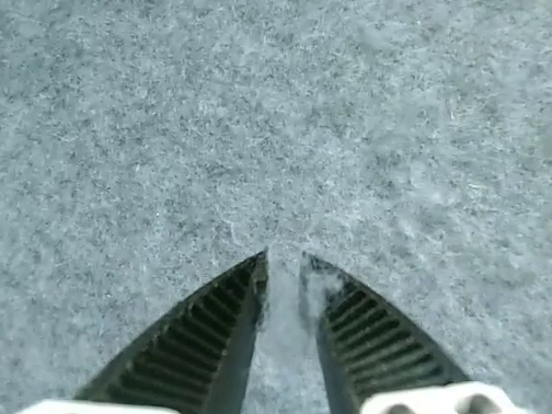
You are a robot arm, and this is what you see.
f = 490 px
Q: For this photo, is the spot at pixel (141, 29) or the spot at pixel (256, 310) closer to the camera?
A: Should be the spot at pixel (256, 310).
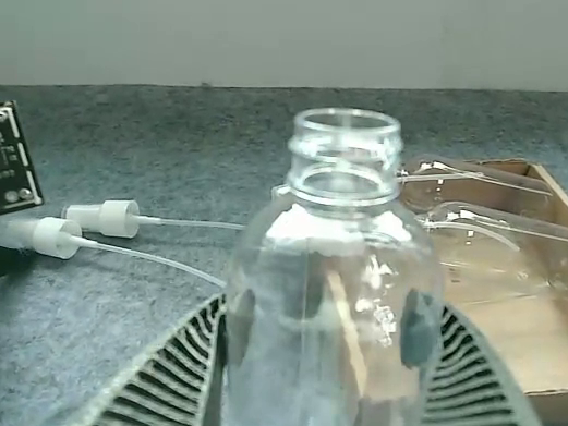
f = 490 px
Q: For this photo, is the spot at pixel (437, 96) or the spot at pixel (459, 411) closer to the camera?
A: Should be the spot at pixel (459, 411).
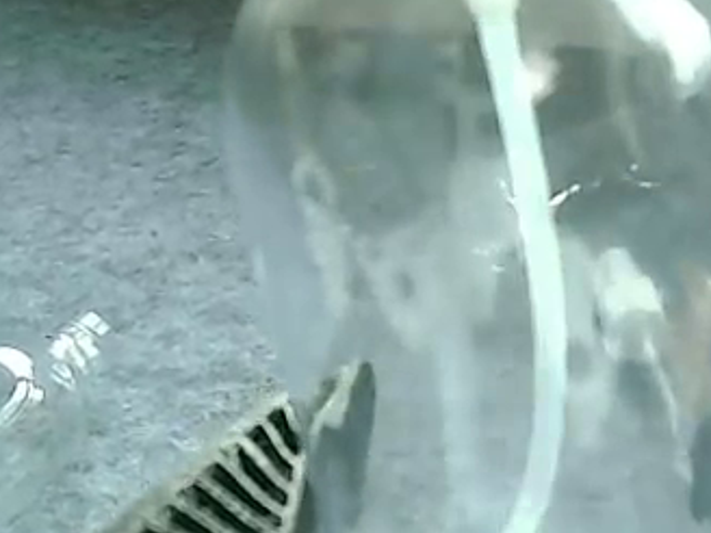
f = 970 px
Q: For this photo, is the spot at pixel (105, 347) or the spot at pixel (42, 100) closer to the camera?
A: Should be the spot at pixel (105, 347).
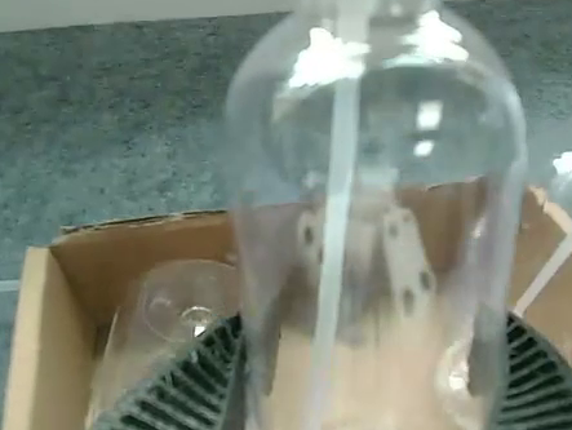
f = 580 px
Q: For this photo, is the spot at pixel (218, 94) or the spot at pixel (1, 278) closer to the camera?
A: Should be the spot at pixel (1, 278).
